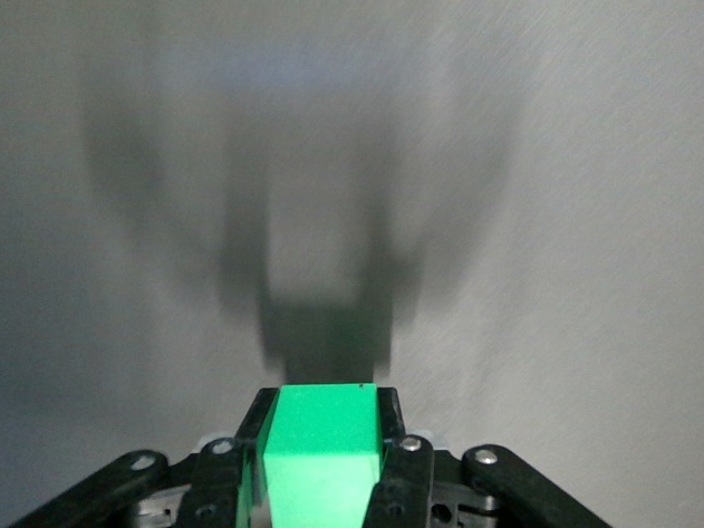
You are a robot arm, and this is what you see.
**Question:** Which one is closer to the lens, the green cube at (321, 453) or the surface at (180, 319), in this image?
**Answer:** green cube at (321, 453)

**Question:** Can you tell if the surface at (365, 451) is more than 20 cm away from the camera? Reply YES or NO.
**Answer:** NO

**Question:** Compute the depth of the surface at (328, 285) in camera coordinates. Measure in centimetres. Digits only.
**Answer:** 16.2

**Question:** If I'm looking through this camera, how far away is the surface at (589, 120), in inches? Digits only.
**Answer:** 5.3

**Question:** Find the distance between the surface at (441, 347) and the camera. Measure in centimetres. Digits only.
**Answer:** 16.8

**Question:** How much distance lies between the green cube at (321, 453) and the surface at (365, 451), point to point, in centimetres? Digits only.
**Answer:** 1.2

